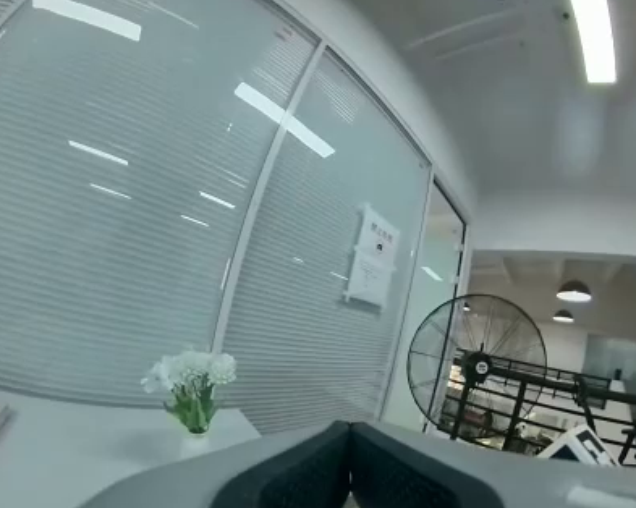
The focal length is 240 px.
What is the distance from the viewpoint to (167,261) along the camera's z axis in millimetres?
685

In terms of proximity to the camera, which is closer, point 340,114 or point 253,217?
point 253,217

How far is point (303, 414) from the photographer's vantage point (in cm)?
94.4

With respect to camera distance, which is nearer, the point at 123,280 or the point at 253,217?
the point at 123,280

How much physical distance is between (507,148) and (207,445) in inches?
120.35

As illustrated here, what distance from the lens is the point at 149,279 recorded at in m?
0.649

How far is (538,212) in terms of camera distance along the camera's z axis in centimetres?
190.0

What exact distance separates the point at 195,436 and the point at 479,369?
128.7cm

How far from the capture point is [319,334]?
1.034m

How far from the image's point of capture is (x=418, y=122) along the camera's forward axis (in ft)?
5.303

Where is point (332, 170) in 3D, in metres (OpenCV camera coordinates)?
(0.061, -0.380, 1.111)

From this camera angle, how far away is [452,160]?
1.980 m

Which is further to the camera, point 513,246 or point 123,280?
point 513,246

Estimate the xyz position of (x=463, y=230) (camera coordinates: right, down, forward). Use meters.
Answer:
(1.470, -0.288, 2.261)

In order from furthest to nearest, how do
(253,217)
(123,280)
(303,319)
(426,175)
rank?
(426,175)
(303,319)
(253,217)
(123,280)

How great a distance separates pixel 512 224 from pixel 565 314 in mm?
3716

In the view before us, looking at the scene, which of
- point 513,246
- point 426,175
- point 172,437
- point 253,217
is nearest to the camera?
point 172,437

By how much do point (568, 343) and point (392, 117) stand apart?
609.1cm

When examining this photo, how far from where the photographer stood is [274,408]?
860 mm

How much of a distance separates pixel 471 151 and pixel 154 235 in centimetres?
285.7

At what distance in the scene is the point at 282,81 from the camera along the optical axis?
3.116 ft

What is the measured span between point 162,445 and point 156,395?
0.216 m

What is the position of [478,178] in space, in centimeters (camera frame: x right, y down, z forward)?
(177.6, -92.9, 244.4)
